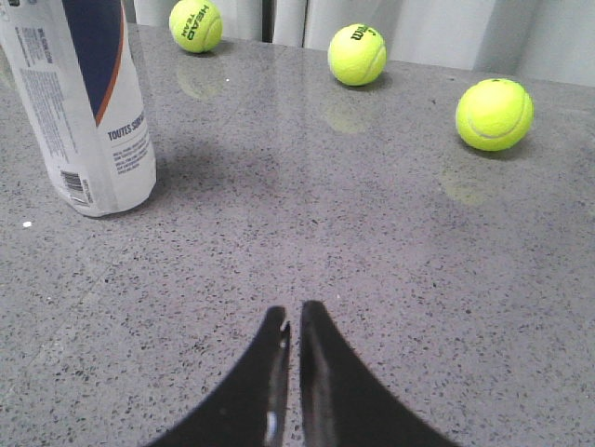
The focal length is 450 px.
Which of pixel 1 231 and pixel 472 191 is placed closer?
pixel 1 231

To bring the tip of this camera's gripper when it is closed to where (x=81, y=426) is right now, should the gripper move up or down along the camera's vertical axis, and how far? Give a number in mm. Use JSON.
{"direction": "down", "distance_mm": 75}

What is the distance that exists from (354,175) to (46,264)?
250 mm

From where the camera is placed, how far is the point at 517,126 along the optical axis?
16.42 inches

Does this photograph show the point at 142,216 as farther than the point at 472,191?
No

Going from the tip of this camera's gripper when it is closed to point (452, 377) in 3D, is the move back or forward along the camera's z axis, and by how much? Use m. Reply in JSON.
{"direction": "forward", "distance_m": 0.139}

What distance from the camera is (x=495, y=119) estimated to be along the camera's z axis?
41.4 centimetres

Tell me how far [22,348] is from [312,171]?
25.3cm

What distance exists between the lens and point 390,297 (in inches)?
11.79

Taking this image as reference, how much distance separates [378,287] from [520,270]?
10.4cm

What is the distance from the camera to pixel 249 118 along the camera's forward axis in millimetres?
486

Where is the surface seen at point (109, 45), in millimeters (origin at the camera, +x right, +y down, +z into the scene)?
(-116, -102, 279)

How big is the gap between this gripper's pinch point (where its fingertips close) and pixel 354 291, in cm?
19.0

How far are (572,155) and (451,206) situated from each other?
16.3 cm

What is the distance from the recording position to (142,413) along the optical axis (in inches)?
9.30

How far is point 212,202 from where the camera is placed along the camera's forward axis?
0.37m

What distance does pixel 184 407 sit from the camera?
0.24 meters

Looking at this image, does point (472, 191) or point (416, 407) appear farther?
point (472, 191)

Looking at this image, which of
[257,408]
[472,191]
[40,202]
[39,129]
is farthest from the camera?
[472,191]

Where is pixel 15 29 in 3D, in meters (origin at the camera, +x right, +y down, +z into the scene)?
(-0.157, -0.101, 0.252)

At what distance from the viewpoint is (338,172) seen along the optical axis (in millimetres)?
411

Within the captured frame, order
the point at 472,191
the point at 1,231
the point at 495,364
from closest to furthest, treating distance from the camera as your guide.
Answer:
the point at 495,364 → the point at 1,231 → the point at 472,191

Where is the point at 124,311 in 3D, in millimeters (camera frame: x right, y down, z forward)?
(-110, 61, 285)

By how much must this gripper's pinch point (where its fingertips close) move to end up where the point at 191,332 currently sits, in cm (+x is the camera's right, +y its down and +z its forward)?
(-6.7, 4.0, 15.7)

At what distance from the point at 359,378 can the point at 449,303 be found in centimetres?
23.7

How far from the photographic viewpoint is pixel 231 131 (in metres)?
0.46

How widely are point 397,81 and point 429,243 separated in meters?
0.29
